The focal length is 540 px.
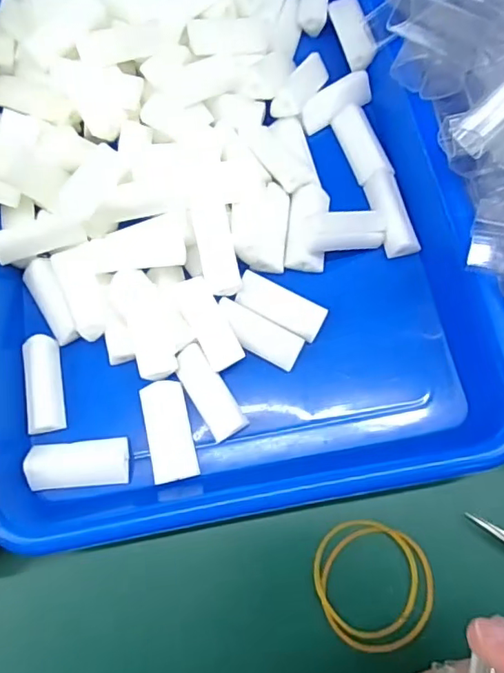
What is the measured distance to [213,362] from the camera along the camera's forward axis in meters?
0.263

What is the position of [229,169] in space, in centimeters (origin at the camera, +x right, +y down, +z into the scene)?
(-1.2, -9.0, 29.1)

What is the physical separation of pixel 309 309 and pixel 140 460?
0.361ft

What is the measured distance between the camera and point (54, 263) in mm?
269

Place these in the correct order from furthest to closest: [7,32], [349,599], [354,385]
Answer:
[7,32] > [354,385] > [349,599]

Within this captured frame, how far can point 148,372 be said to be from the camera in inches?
10.18

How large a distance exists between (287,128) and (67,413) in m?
0.197

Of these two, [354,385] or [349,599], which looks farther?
[354,385]

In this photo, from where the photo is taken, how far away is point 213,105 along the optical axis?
305 millimetres

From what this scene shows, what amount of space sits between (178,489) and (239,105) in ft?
0.698

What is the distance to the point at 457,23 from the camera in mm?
283

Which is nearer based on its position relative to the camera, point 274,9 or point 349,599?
point 349,599

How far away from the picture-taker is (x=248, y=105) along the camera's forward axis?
1.021ft

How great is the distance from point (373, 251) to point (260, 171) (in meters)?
0.075

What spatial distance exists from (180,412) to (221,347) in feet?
0.121

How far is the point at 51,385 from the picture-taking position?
0.860 ft

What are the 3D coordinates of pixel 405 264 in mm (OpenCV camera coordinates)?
(82, -39, 294)

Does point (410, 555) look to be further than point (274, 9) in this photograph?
No

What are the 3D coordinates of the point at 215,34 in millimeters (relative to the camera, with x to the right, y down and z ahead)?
(-21, -170, 302)

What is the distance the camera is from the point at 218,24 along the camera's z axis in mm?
303

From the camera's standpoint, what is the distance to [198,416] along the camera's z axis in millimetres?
263

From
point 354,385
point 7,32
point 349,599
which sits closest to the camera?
point 349,599

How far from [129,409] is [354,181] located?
176mm
